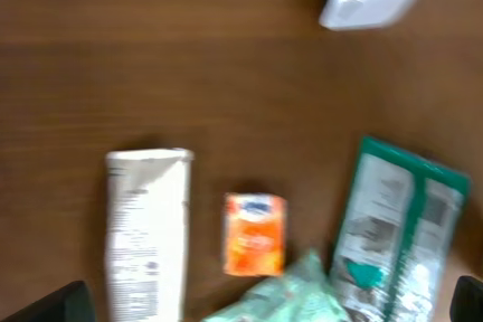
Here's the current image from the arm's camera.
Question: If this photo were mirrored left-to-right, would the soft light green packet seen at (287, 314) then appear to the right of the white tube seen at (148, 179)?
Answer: No

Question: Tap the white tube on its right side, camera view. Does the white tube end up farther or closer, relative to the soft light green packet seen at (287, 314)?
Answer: Farther

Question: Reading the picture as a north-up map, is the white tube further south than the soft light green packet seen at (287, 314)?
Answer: No

